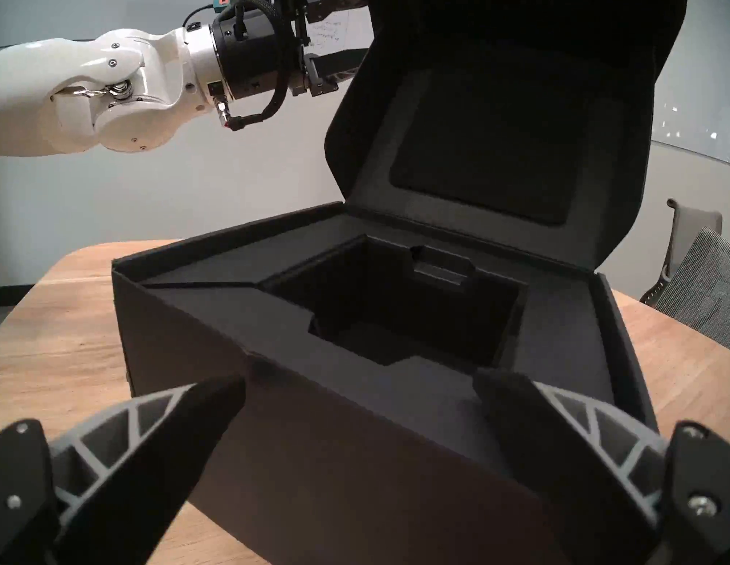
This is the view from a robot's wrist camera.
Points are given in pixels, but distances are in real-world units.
pixel <657, 269> distance from pixel <283, 450>: 2659 mm
pixel <696, 296> distance from pixel <635, 283>: 1840 mm
pixel <442, 181> distance from pixel <206, 173>: 1638 mm
depth reading for pixel <696, 296>: 646 mm
camera depth of pixel <493, 320>: 253 mm
closer to viewer pixel <635, 283> vs pixel <283, 450>: pixel <283, 450>
pixel <206, 173> depth estimate: 1651 mm
pixel <657, 269> depth value: 2013 mm
